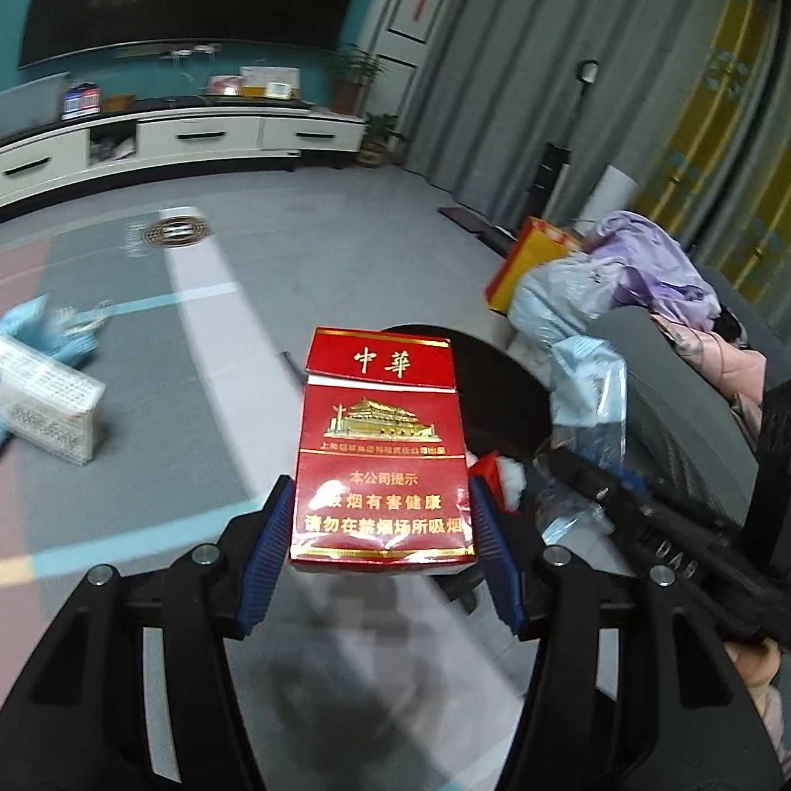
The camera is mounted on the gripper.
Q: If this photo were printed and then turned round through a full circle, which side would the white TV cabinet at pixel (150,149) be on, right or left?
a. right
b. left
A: b
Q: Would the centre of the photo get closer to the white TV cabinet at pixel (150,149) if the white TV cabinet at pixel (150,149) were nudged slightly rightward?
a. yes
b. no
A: a
